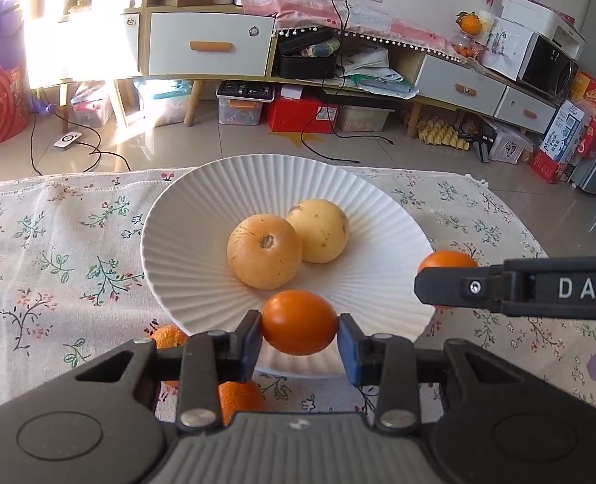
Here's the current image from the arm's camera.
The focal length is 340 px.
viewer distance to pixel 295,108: 1.07 m
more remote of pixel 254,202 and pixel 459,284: pixel 254,202
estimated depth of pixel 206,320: 0.18 m
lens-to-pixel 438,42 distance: 1.01 m
